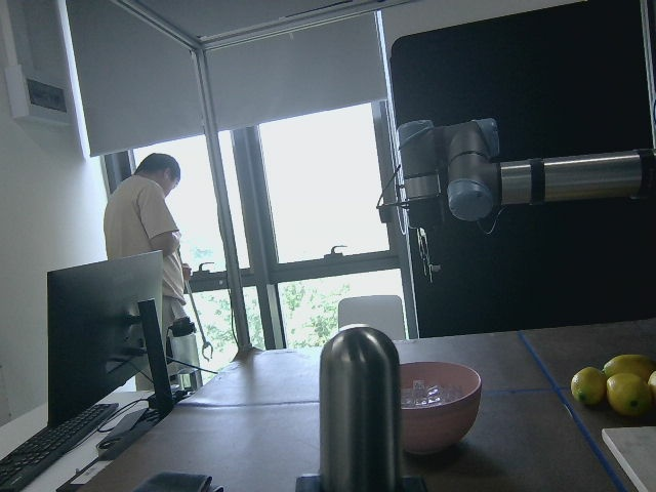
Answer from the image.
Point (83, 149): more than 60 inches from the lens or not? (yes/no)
yes

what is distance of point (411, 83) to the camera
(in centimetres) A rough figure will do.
243 centimetres

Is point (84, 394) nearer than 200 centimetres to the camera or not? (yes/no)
yes

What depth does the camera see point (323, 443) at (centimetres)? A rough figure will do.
14 centimetres

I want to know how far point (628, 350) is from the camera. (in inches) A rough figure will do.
41 inches

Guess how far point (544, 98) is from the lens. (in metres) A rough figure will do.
2.33 metres

